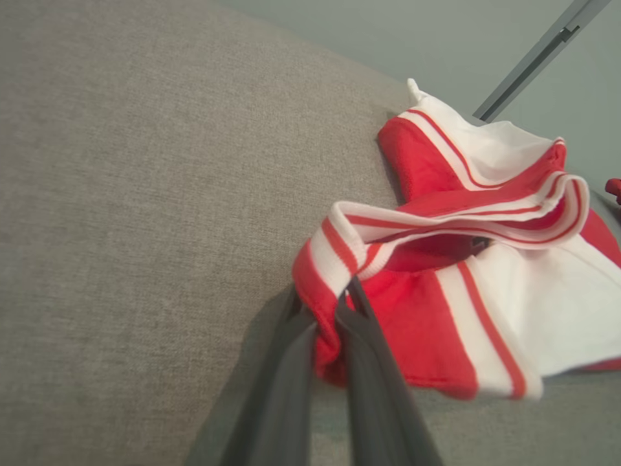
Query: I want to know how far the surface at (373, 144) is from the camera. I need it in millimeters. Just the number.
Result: 244
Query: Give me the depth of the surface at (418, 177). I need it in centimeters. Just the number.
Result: 21.4
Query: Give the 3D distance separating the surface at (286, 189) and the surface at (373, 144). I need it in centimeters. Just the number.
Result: 9.7
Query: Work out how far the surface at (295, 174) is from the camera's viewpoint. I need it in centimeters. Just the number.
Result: 19.2
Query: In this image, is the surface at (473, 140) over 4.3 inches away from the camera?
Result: yes
